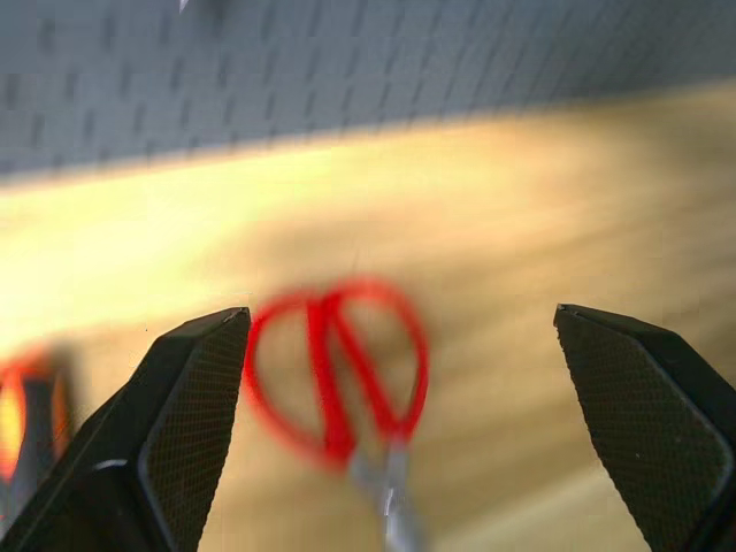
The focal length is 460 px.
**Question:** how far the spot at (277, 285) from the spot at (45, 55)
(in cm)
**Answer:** Best guess: 15.2 cm.

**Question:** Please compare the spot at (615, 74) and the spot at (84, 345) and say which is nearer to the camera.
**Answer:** The spot at (84, 345).

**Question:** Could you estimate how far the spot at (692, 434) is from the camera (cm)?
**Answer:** Somewhere near 6.2 cm.

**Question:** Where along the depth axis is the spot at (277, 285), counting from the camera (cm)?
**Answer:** It's about 24.4 cm away.

